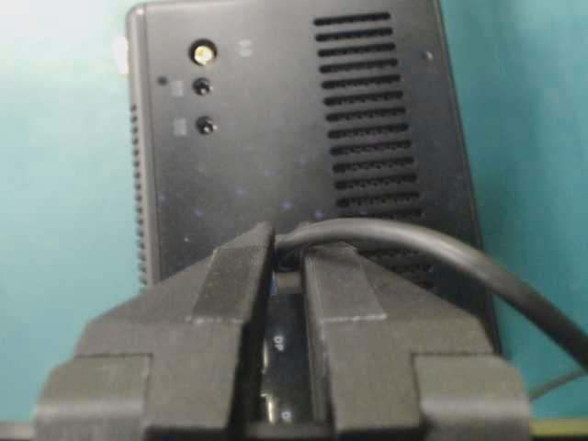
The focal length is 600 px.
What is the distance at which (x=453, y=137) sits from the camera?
0.210m

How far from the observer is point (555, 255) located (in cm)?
41.0

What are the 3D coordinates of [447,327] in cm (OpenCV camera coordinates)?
(2.4, 1.5, 9.1)

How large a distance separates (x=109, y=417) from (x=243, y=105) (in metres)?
0.148

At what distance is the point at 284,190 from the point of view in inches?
8.03

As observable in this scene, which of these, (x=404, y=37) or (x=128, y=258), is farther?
(x=128, y=258)

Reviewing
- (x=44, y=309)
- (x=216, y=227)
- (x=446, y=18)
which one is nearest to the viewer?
(x=216, y=227)

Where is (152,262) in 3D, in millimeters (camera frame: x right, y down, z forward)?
(-46, 11, 199)

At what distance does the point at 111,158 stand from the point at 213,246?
0.223m

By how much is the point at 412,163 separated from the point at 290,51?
59 mm

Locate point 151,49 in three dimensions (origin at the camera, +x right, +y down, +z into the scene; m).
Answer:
(-0.049, -0.064, 0.211)

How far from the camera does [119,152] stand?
396 millimetres

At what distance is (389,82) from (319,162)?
0.040 metres

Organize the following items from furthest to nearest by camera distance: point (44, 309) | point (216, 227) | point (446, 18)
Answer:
1. point (446, 18)
2. point (44, 309)
3. point (216, 227)

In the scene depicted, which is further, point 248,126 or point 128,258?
point 128,258

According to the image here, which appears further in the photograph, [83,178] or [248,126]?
[83,178]

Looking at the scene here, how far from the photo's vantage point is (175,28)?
213 mm

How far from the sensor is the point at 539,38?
0.432 metres

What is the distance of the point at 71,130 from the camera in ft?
1.316

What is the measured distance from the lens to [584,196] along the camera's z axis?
0.415m

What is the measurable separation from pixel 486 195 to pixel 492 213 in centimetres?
1.3

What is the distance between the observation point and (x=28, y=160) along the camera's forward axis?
398 millimetres

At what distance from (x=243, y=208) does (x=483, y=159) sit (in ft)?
0.875
